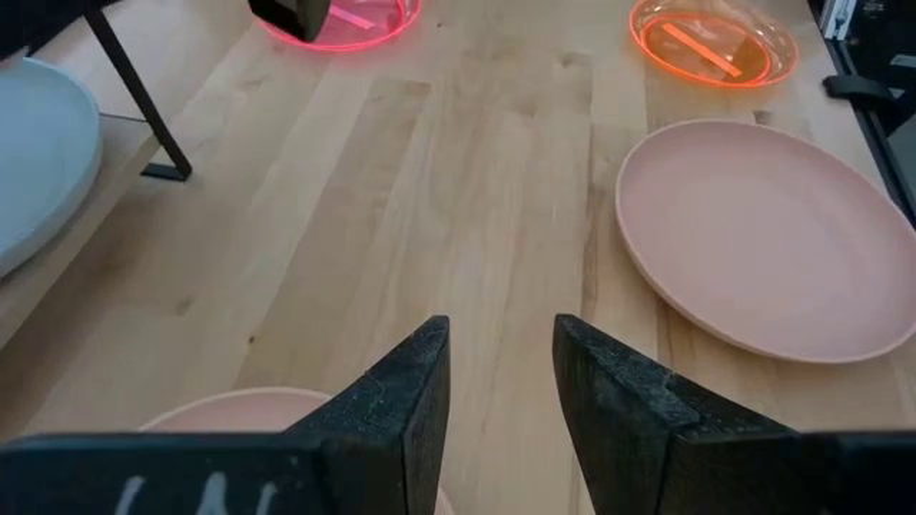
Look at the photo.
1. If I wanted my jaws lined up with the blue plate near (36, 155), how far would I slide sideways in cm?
24.1 centimeters left
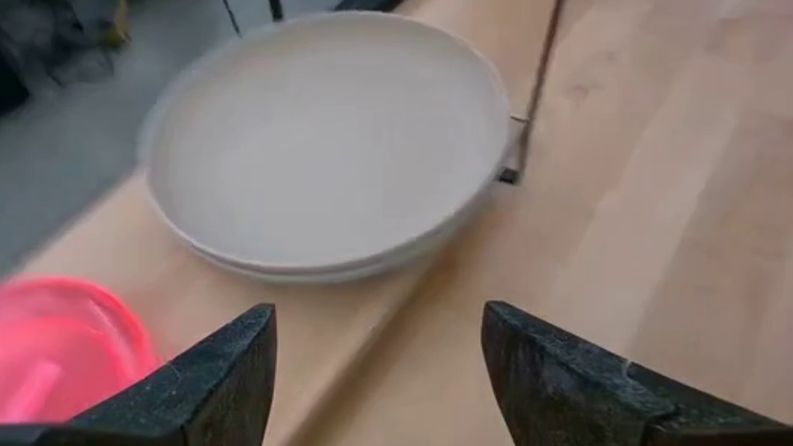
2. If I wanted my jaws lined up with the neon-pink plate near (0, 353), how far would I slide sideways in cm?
17.6 centimeters left
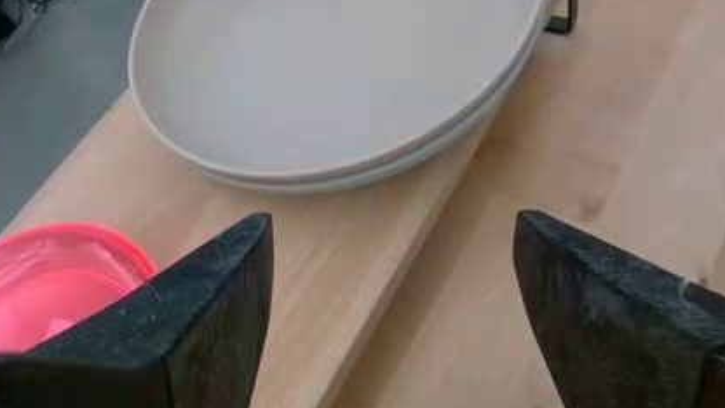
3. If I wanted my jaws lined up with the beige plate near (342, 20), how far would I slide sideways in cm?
1.2 centimeters left
